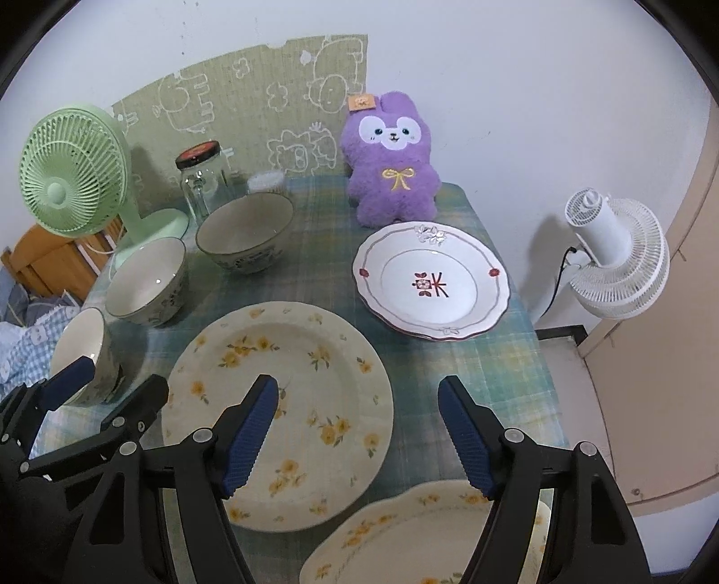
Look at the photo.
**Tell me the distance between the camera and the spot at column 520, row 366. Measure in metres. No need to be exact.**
0.25 m

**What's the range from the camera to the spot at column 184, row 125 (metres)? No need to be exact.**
0.34 m

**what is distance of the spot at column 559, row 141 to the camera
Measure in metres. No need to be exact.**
0.38 m

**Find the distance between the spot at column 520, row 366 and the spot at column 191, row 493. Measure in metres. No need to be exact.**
0.29 m

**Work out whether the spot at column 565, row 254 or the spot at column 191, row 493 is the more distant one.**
the spot at column 565, row 254

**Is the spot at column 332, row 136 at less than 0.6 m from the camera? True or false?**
true

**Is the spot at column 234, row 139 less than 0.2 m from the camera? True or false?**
false

